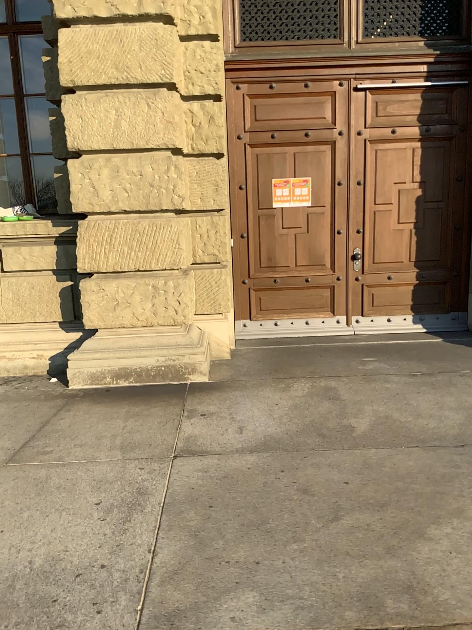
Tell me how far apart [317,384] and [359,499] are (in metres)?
1.76

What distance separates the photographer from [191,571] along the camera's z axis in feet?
7.19

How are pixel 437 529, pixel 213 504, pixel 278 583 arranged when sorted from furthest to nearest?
pixel 213 504 → pixel 437 529 → pixel 278 583

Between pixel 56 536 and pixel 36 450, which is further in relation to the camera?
pixel 36 450

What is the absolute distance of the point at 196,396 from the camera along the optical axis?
4234 mm

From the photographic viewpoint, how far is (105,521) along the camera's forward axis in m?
2.56

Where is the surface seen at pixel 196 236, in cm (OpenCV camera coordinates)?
(-35, -66, 480)

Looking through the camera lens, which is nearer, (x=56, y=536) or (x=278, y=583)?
(x=278, y=583)

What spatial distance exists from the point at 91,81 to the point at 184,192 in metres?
1.15

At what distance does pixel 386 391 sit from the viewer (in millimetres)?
4090

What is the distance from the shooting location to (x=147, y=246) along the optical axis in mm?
4504

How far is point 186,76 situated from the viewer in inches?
182

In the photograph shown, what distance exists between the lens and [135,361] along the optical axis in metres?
4.34

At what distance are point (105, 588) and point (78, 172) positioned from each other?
3283 millimetres

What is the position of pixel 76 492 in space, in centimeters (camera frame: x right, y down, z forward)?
(-86, 100, 283)

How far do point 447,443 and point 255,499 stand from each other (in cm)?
129

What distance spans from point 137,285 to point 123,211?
645 millimetres

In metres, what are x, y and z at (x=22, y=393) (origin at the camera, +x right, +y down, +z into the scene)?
(-1.79, 0.72, 4.37)

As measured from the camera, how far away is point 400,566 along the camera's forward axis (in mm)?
2164

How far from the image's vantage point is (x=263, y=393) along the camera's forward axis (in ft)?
13.9

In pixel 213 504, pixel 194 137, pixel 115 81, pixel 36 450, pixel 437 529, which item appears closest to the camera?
pixel 437 529

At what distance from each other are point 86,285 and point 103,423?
1.39m

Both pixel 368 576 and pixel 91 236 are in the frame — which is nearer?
pixel 368 576
